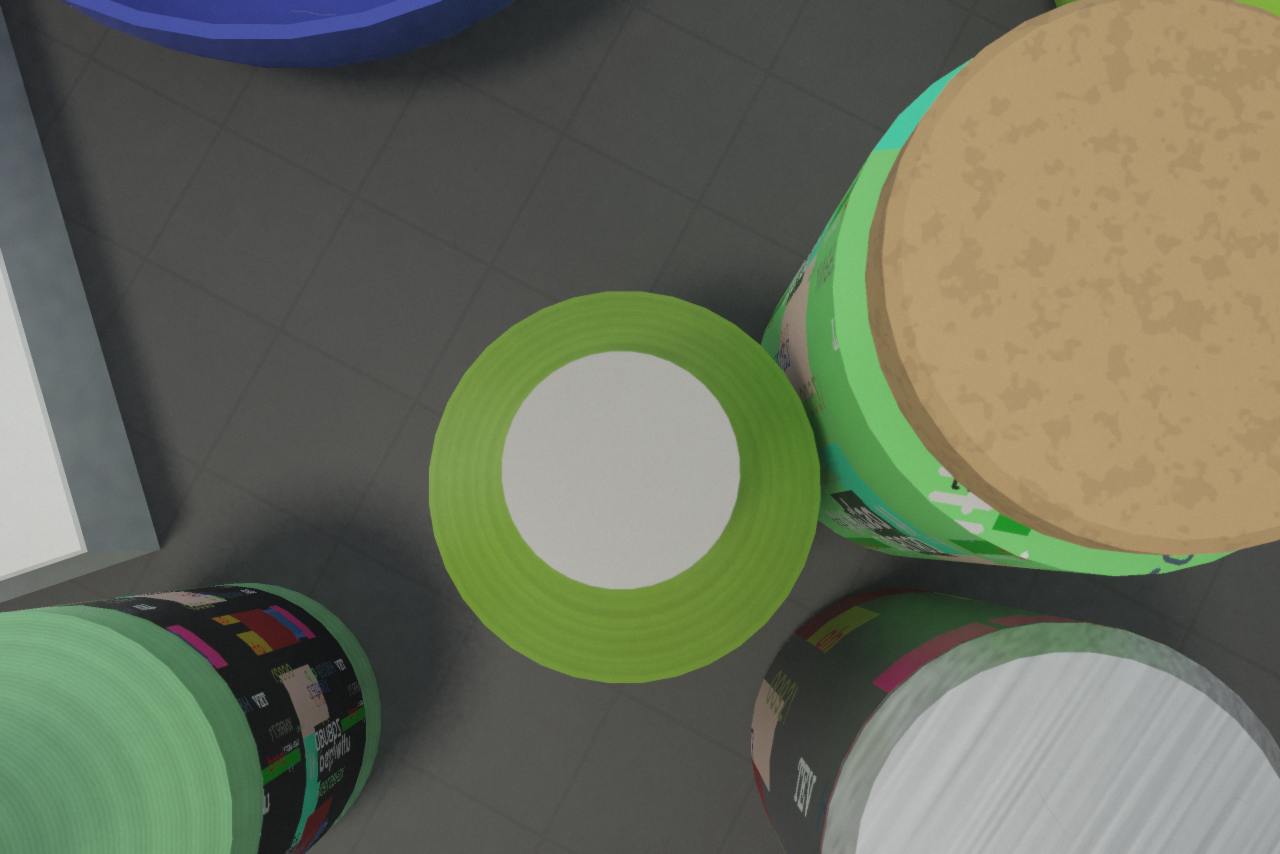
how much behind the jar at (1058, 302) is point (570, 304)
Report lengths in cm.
3.9
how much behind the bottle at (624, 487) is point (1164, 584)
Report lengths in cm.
13.4
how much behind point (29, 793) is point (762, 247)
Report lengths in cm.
13.1
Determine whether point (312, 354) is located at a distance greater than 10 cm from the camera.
Yes.
